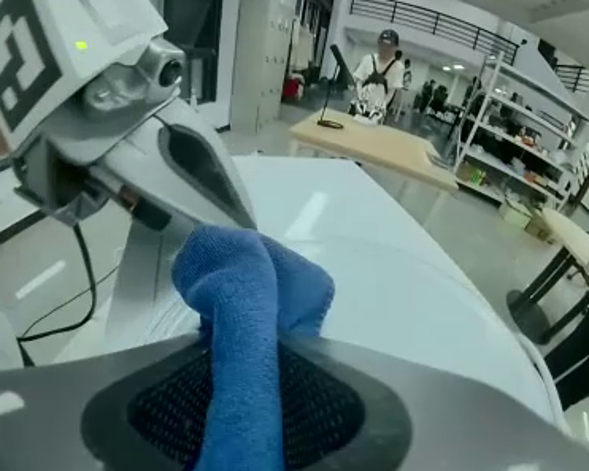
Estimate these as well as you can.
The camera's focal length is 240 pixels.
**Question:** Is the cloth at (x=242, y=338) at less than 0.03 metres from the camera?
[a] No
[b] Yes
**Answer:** [a]

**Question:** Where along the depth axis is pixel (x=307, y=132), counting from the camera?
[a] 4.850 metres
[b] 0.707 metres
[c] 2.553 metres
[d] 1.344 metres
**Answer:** [d]

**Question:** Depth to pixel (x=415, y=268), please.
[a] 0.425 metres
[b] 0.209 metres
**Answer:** [b]

